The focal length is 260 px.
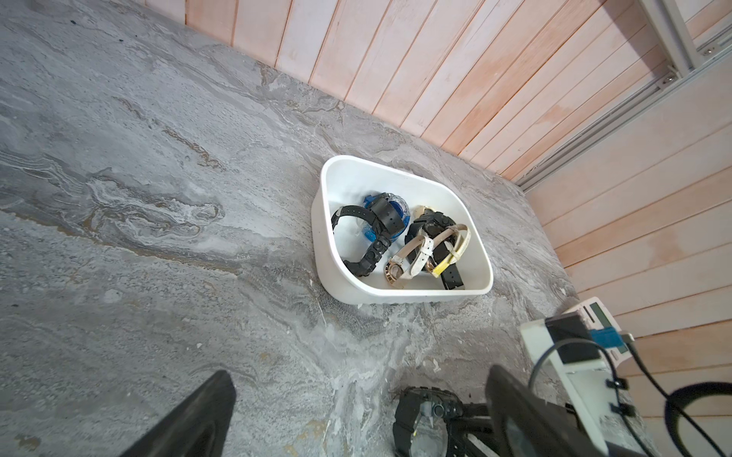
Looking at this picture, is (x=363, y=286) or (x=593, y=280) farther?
(x=593, y=280)

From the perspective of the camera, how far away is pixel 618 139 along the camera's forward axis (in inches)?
24.42

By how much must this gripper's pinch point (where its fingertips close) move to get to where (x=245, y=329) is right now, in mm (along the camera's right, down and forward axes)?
(-99, 27, 127)

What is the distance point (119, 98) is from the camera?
0.264 m

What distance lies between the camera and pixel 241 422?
0.192m

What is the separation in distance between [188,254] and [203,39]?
0.320 metres

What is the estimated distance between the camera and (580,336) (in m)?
0.189

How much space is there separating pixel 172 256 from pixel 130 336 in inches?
2.47

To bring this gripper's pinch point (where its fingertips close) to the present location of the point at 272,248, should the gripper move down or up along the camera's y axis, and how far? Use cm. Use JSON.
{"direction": "up", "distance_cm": 3.6}

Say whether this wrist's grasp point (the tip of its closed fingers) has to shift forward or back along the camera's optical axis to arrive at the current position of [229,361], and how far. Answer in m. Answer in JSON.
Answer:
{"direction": "forward", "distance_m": 0.111}

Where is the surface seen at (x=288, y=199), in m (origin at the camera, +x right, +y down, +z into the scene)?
(-0.086, -0.039, 0.311)

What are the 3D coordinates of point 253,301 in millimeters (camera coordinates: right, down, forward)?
(-98, 59, 236)

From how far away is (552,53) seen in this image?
504mm

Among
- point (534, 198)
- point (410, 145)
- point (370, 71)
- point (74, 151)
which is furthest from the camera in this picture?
point (534, 198)

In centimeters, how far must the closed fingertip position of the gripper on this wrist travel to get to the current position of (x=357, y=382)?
17.6

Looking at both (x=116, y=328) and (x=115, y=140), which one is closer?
(x=116, y=328)

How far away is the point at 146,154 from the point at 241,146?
9.4cm

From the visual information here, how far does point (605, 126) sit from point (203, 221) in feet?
2.882

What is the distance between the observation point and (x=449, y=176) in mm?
552

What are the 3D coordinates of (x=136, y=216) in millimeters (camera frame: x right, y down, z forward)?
(-192, -14, 221)

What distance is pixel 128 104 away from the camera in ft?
0.872

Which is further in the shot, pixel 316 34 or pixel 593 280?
pixel 593 280

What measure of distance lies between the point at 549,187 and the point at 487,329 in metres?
0.559

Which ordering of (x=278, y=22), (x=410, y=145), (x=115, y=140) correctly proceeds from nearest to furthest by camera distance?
(x=115, y=140) < (x=278, y=22) < (x=410, y=145)

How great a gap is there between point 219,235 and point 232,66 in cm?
26.5

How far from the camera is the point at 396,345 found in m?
0.290

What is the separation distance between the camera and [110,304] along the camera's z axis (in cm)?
18.6
